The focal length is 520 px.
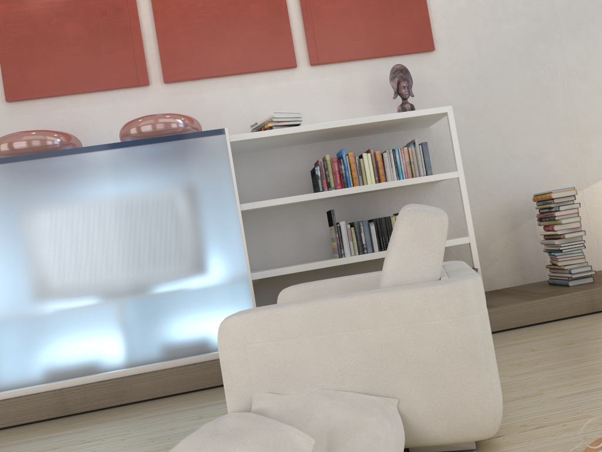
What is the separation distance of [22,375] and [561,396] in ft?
9.29

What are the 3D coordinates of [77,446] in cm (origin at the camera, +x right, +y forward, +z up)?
(-105, 246, -104)

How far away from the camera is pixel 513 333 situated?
10.7ft

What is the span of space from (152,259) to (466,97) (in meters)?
2.74

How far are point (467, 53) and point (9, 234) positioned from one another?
3556mm

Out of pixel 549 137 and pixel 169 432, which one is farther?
pixel 549 137

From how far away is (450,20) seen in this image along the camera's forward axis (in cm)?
418

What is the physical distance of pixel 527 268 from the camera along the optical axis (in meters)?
4.16

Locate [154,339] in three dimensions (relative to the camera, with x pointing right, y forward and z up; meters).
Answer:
(-0.88, 3.13, -0.68)

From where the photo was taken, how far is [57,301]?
3072 millimetres

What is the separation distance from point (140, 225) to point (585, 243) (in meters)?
3.45

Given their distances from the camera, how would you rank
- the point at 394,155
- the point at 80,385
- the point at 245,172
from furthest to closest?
the point at 245,172
the point at 394,155
the point at 80,385

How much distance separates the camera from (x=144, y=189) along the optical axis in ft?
10.4

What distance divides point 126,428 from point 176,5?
295 centimetres

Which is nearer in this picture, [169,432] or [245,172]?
[169,432]

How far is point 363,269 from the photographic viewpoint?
13.1 ft

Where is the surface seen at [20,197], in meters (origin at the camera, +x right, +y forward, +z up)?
(-1.66, 3.08, 0.17)

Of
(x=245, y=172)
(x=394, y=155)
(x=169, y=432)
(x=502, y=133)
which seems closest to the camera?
(x=169, y=432)

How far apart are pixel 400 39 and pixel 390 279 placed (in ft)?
9.32

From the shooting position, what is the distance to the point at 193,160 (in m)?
3.21

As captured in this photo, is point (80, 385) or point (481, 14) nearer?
point (80, 385)

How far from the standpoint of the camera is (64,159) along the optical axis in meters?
3.12

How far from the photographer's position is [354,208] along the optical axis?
4.01 m
